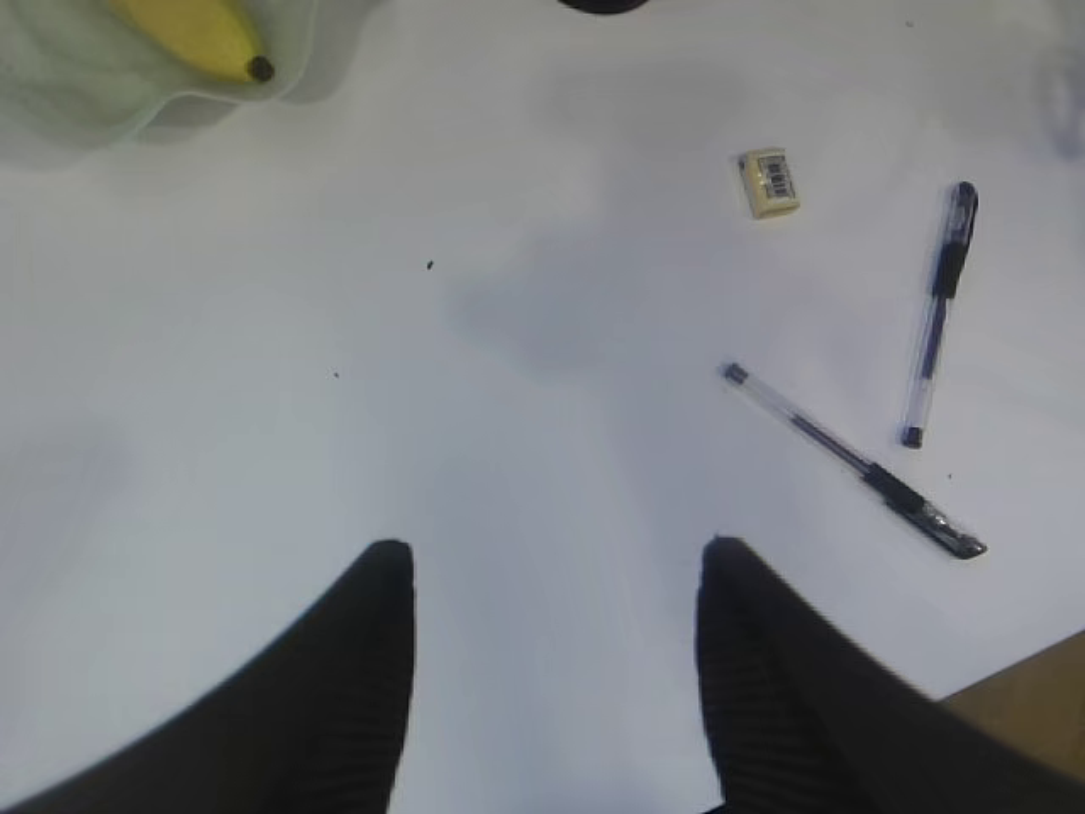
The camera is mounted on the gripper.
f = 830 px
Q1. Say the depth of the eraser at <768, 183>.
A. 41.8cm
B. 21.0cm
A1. A

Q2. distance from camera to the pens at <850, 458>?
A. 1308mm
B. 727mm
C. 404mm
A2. C

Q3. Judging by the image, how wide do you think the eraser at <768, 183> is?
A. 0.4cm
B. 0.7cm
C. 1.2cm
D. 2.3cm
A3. D

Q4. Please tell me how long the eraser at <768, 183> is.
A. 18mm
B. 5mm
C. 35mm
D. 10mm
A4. C

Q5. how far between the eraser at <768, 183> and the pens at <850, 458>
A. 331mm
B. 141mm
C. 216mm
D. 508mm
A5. B

